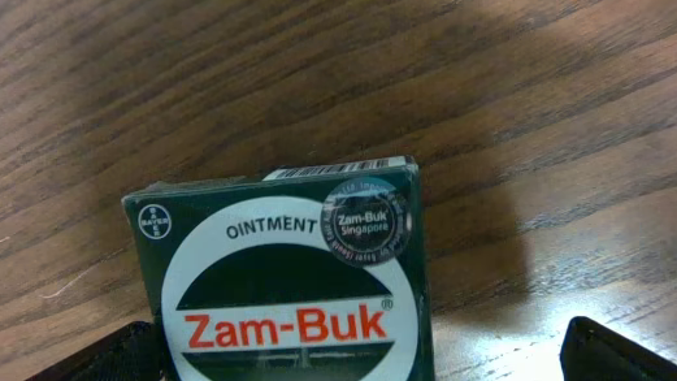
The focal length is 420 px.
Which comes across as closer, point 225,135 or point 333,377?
point 333,377

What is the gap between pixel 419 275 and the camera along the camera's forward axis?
0.09m

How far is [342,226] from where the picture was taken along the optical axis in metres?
0.09

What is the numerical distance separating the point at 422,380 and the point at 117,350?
62 mm

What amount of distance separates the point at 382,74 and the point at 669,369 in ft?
0.27

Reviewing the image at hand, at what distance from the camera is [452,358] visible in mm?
115

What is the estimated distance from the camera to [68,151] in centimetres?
12.1

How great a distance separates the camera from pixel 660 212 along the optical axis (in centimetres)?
10.1

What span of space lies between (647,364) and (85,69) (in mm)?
145

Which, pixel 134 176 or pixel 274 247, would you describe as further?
pixel 134 176

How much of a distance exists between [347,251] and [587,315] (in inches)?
2.75

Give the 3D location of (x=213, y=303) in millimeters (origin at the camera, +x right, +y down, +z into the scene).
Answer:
(-27, 24, 92)

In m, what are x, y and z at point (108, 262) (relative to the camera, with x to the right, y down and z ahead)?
(-0.067, 0.021, 0.125)

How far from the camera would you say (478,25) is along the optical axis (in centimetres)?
10.1

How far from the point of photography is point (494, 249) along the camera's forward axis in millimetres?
109

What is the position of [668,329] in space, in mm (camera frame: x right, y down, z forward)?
(85, 36, 105)

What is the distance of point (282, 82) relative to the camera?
0.360 ft

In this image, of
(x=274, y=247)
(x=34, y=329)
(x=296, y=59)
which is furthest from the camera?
(x=34, y=329)

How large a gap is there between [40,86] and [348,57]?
87mm

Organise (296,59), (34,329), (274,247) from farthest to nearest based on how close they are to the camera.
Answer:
(34,329)
(296,59)
(274,247)

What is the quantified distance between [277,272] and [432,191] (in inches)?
1.78

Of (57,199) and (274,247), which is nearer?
(274,247)

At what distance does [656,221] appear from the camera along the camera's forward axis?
10.2 cm
